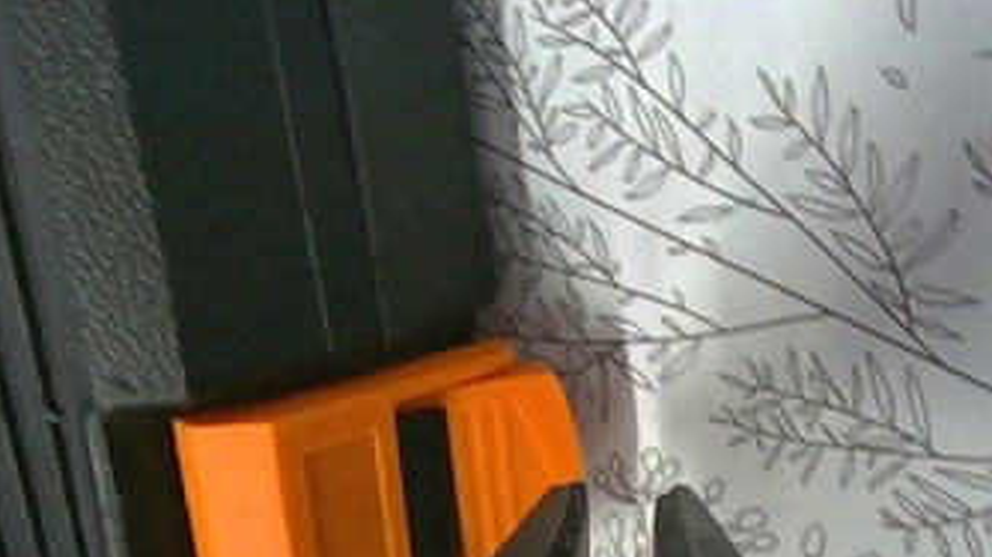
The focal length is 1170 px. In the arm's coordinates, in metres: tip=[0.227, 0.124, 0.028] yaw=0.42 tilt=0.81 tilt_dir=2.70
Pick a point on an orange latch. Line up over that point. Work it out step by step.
Orange latch: pixel (293, 484)
Spot straight below the gripper: (711, 456)
Error right in the picture ≈ -0.025 m
Error up in the picture ≈ 0.008 m (as if seen from straight overhead; perspective puts the point's pixel below the landing spot)
Picture right, in the arm's axes = (cos(yaw), sin(yaw)) = (cos(0.42), sin(0.42)) = (0.913, 0.408)
Picture up, in the arm's axes = (-sin(yaw), cos(yaw)) = (-0.408, 0.913)
Move = error right × picture right + error up × picture up = -0.025 × (0.913, 0.408) + 0.008 × (-0.408, 0.913) = (-0.026, -0.003) m
Target = tip + move = (0.227, 0.124) + (-0.026, -0.003) = (0.201, 0.121) m
Length of the move = √((-0.026)² + (-0.003)²) = 0.026 m
Lined up before the move (within 0.02 m)? 0.026 ≥ 0.02, so no
